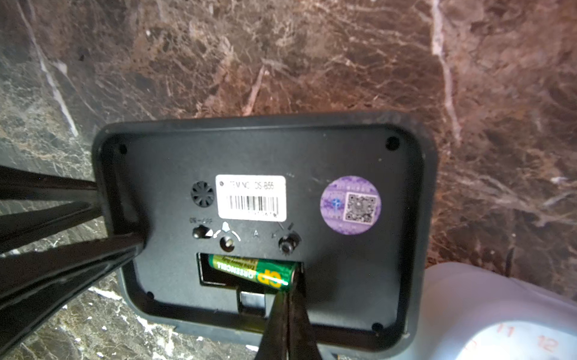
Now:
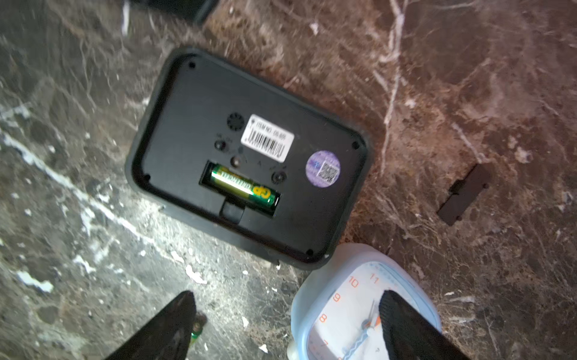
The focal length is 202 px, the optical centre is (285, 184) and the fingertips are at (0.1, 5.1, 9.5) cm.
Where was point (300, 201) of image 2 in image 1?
[334, 263]
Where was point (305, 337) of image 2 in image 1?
out of view
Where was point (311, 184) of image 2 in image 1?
[341, 235]
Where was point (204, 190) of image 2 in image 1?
[209, 289]
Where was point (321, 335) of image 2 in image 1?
out of view
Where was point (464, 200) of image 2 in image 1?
out of view
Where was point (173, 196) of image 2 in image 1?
[183, 307]
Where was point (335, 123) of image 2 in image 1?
[340, 127]
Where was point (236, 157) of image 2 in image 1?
[225, 238]
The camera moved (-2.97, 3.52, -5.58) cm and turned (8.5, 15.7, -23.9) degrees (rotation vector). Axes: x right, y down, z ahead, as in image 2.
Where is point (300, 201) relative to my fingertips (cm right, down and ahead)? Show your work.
Match in image 1: (334, 263)
Lens distortion: small
Corrected for the turn = (334, 263) rotated by (-8.5, -15.7, 23.9) degrees = (236, 301)
Disparity in y = 301 - 201 = 100 px
Pixels from centre = 301 - 184 = 117 px
Depth = (focal length · move down - pixels from centre · move ahead) / disparity = (202 · 3.52 - 117 · (-5.58)) / 100 = (711.04 - (-652.86)) / 100 = 1363.9 / 100 = 13.6 cm
Right of the camera = (x - centre x) · depth / focal length = (300 - 285) · 13.6 / 202 = 1.0 cm
Down from the camera = (y - centre y) · depth / focal length = (201 - 184) · 13.6 / 202 = 1.1 cm
Offset = (right, down, depth) - fingertips = (1.0, 1.1, 13.6) - (0.1, 5.1, 9.5) = (0.9, -4.0, 4.1) cm
Between the fingers? no
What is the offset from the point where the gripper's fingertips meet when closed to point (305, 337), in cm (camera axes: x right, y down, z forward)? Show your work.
Match in image 1: out of view, so can't triangulate
Depth by eye ≈ 12.9 cm
Right of the camera ≈ 1.3 cm
Down from the camera ≈ 9.1 cm
Offset = (right, down, depth) - fingertips = (1.3, 9.1, 12.9) - (0.1, 5.1, 9.5) = (1.2, 4.0, 3.4) cm
Between the fingers? no
